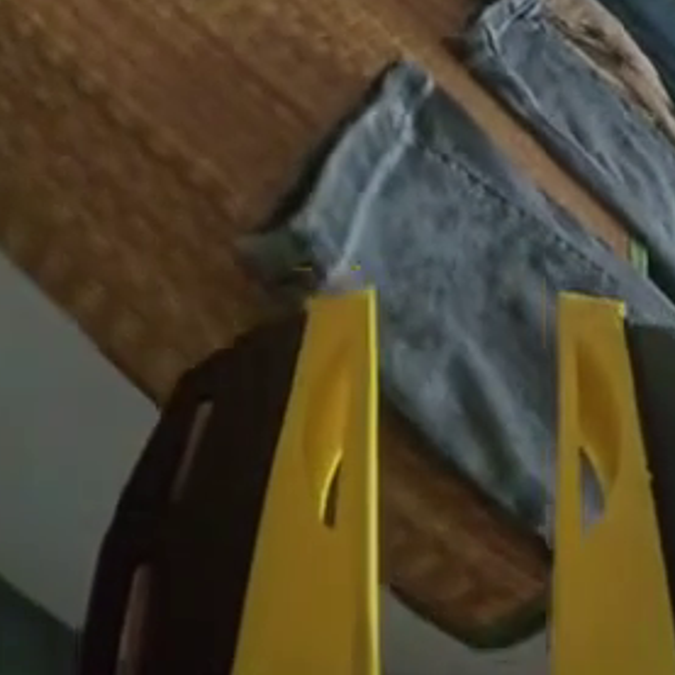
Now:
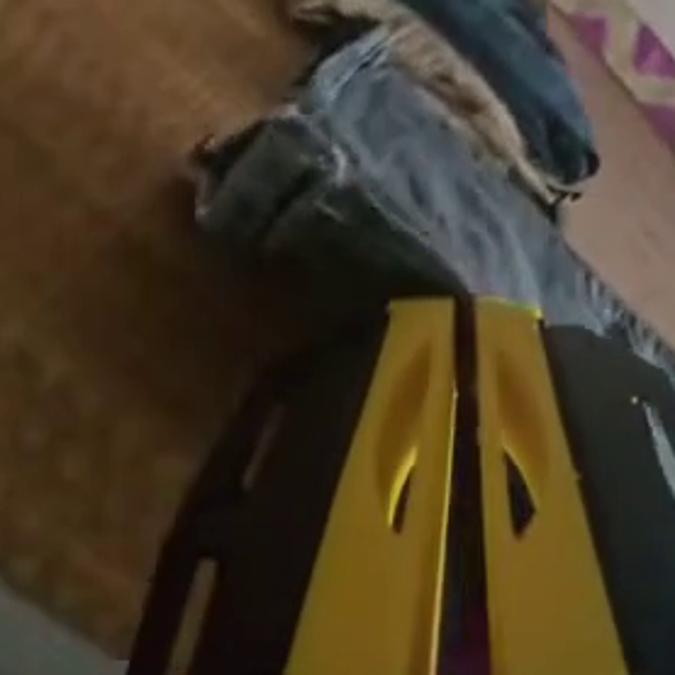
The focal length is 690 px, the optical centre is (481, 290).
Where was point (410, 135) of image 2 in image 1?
[565, 82]
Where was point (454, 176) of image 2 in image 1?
[609, 122]
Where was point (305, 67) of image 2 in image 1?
[469, 13]
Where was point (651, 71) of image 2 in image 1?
out of view
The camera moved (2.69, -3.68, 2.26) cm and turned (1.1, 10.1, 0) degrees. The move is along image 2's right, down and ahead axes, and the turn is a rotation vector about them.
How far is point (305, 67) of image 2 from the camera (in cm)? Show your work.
In image 1: (469, 13)
Lens distortion: too large to triangulate
Depth by eye ≈ 47.2 cm
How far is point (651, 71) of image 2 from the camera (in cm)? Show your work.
In image 1: out of view, so can't triangulate
Depth by eye ≈ 233.3 cm
